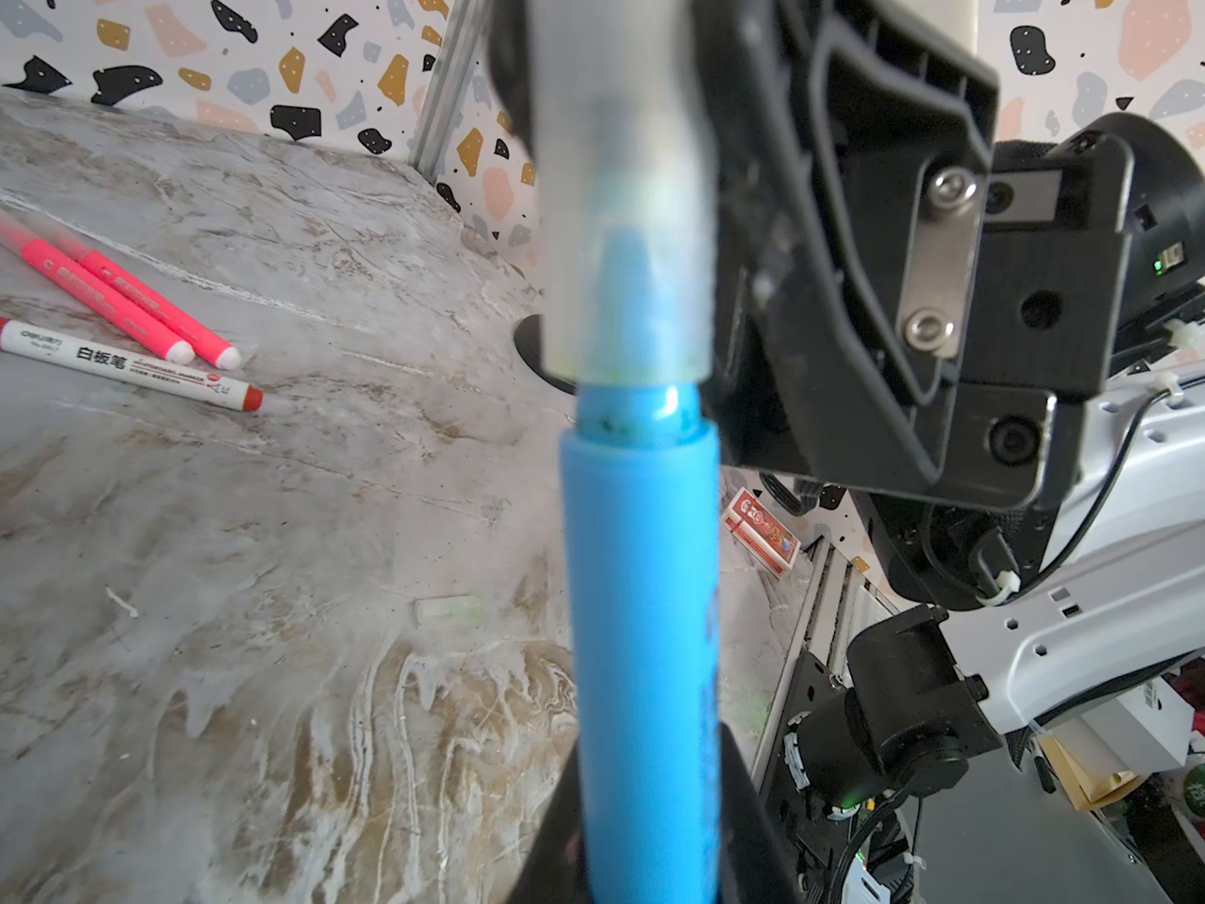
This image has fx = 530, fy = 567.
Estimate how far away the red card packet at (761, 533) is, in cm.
54.2
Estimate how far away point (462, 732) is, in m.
0.282
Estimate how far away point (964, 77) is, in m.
0.075
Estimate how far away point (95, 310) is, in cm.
31.0
